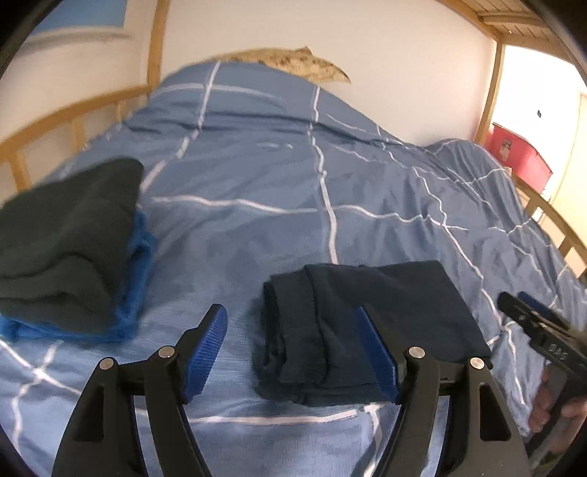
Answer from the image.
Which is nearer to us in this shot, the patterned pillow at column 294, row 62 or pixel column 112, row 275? Pixel column 112, row 275 is closer.
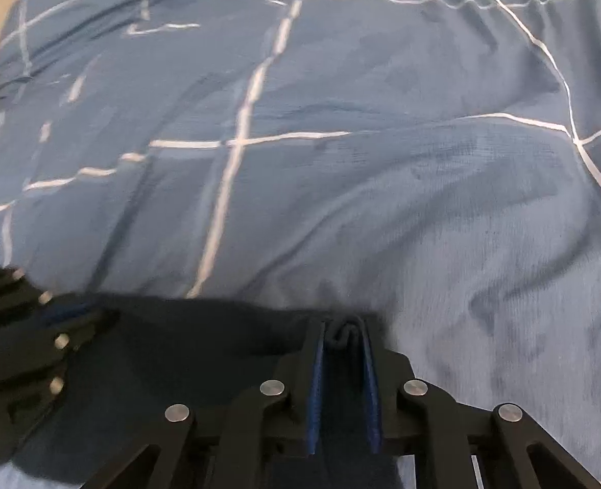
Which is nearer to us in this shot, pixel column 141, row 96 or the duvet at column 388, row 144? The duvet at column 388, row 144 is closer.
